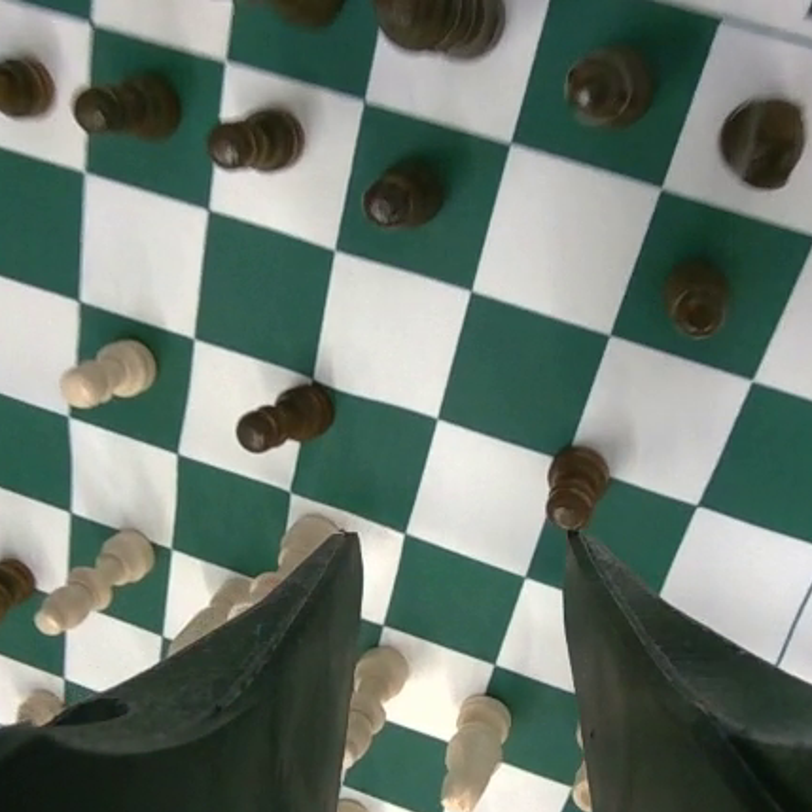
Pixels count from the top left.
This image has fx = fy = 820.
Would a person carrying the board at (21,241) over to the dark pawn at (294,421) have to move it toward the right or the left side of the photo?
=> right
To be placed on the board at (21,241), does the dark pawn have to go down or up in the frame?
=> up
